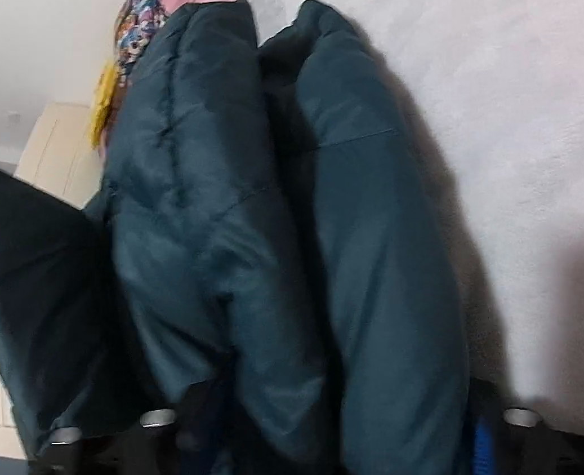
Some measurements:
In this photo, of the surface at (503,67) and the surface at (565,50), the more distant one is the surface at (503,67).
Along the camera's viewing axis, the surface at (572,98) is 7.5 cm out.
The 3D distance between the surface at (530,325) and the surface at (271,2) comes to 35.3 cm.
